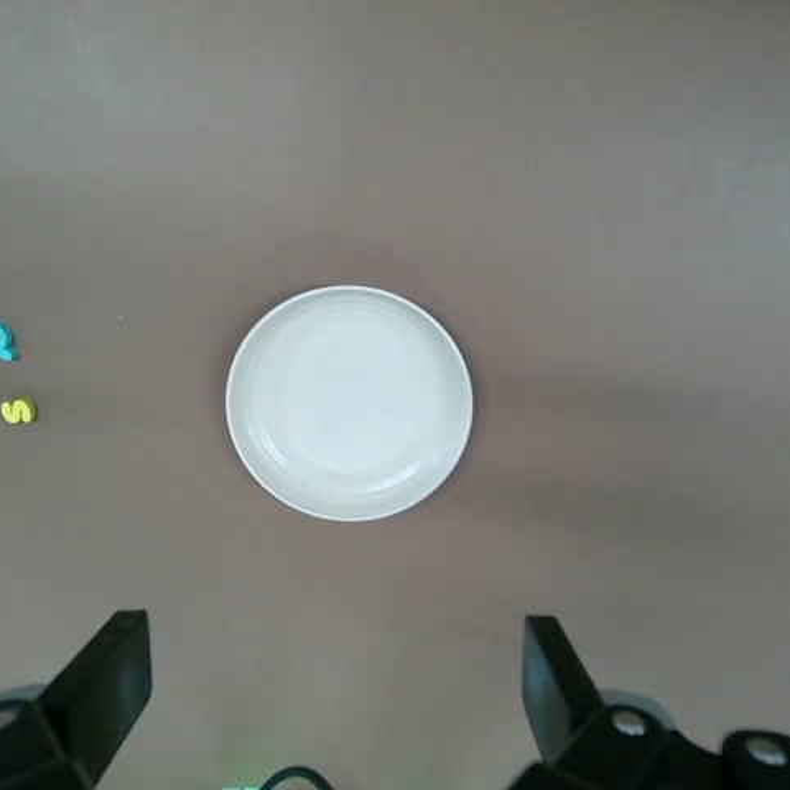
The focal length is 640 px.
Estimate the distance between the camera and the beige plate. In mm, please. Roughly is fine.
537 millimeters

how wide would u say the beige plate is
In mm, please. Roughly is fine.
201 millimeters

